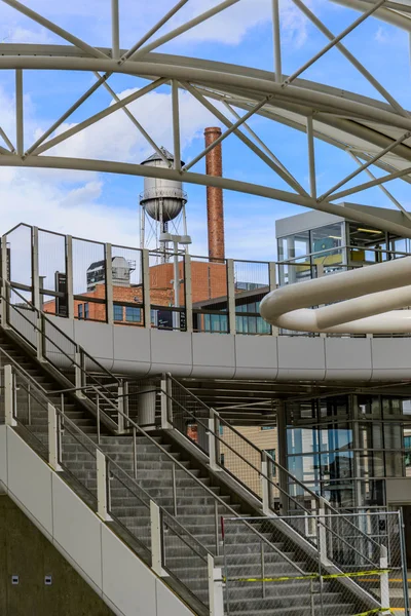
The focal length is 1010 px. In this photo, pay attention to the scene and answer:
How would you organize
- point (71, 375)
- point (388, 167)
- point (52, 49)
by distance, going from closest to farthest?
point (52, 49)
point (71, 375)
point (388, 167)

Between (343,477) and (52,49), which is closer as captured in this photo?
(52,49)

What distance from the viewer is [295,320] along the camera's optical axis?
1938 centimetres

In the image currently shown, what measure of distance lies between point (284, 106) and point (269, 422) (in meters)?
28.8

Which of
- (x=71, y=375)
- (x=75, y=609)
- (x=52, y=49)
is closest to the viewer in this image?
(x=52, y=49)

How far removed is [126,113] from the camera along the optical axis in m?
17.4

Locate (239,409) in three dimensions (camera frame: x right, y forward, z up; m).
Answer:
(1.34, 39.44, -3.95)

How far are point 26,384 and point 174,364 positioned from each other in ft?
28.9

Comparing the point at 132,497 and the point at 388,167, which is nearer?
the point at 132,497

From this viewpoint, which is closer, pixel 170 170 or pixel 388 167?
pixel 170 170

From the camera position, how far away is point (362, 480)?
30047 millimetres

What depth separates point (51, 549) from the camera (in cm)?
1942

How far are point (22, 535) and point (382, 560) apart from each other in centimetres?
762

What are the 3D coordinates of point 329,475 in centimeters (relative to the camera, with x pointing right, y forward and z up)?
(377, 3083, -512)

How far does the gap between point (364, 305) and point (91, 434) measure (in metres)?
5.77

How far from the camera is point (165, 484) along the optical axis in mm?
18438

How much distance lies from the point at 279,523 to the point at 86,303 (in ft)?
31.8

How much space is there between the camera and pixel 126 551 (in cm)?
1536

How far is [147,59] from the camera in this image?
677 inches

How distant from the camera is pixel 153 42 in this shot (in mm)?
14094

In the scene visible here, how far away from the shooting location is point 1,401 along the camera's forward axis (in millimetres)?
18422

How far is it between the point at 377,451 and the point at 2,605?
45.5 feet

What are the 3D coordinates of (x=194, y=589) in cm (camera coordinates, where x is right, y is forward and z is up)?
(-16, 1484, -414)
